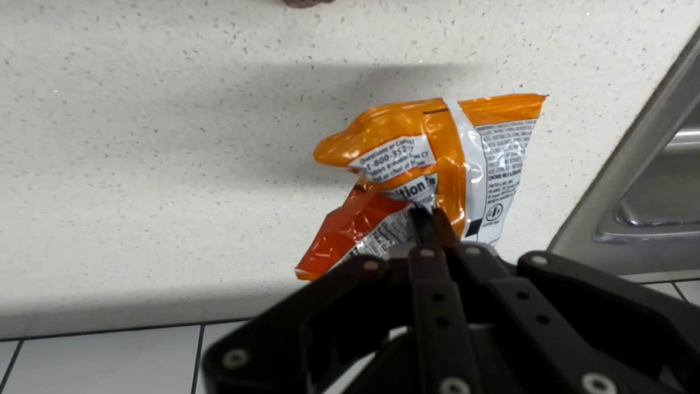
Measured from the camera, the farther of the orange bag at (450,152) and the spot at (523,295) is the orange bag at (450,152).
The range from the camera to the spot at (526,213) is 40 cm.
Between the spot at (526,213) and the orange bag at (450,152), the distance is 27 cm.
In the depth comparison of the spot at (628,124) and the spot at (95,76), the closer one is the spot at (95,76).
The spot at (444,205) and the spot at (523,295) sit about 7 cm from each other.
A string stretched from the spot at (95,76) to the spot at (628,124) would measure 38 cm.
